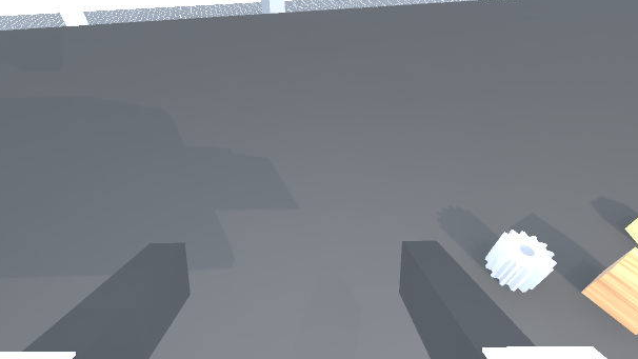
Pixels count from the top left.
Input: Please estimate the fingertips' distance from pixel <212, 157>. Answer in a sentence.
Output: From the end effector fingertips to pixel <212, 157> it is 16.4 cm.
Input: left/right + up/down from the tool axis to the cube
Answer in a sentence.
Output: To line the gripper up with the cube, it should move 16.7 cm to the right and 2.9 cm down.
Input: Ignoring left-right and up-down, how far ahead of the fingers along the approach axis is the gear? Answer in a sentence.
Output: In the pointing direction, the distance still to close between the jaws and the gear is 3.6 cm.
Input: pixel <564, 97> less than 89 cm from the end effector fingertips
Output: yes
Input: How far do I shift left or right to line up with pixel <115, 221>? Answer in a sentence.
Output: The horizontal offset in the image from the tool tip to pixel <115, 221> is 12.7 cm to the left.
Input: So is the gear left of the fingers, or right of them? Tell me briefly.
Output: Measured against the claw, the gear lies right.
